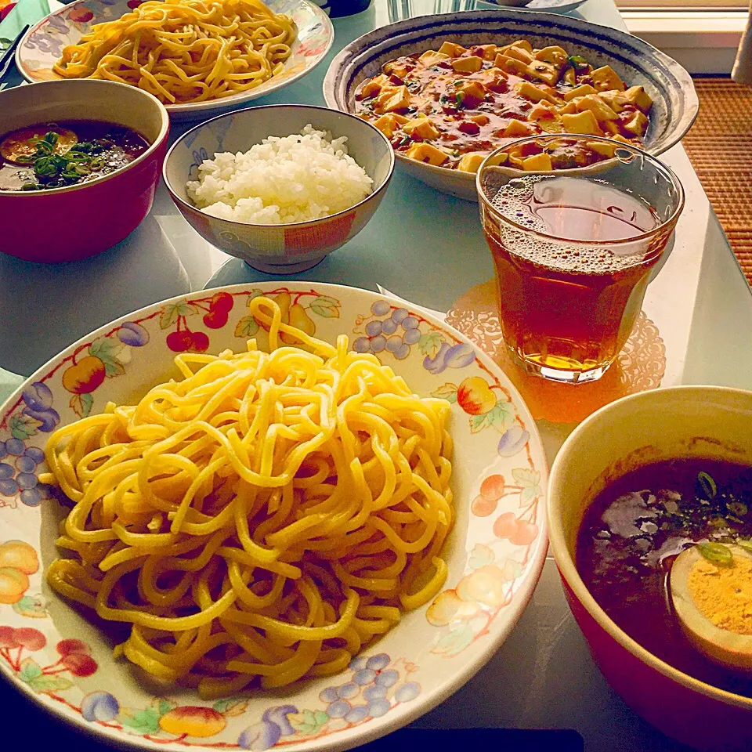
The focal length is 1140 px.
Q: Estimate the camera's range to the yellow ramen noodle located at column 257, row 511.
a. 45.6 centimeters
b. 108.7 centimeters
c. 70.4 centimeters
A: a
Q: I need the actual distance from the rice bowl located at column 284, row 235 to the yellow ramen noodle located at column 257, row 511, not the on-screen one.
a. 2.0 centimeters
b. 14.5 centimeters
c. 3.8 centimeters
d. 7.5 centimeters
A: b
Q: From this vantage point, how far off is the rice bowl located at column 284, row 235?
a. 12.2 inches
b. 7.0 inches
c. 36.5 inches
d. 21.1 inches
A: d
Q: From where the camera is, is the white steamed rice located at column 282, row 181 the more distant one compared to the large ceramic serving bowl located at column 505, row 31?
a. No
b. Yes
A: a
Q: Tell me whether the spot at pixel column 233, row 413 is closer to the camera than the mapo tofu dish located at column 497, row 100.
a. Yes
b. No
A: a
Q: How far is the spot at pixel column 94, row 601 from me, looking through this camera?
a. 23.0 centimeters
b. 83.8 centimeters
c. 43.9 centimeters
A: c
